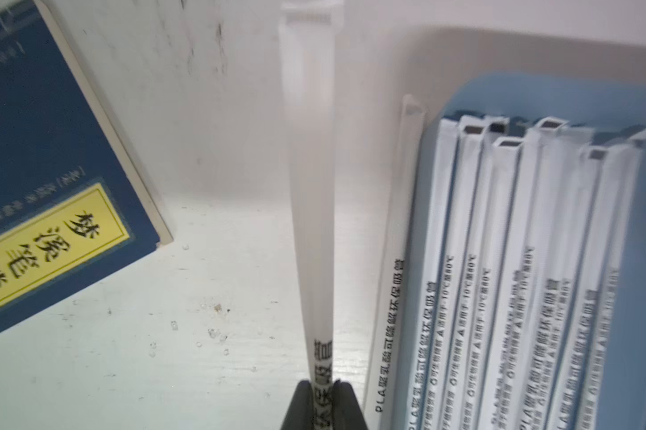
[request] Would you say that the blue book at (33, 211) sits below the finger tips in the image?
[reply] No.
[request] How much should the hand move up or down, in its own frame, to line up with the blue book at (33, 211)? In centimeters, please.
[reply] Go 2.5 centimeters up.
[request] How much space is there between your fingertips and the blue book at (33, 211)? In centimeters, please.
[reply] The blue book at (33, 211) is 17.6 centimeters away.
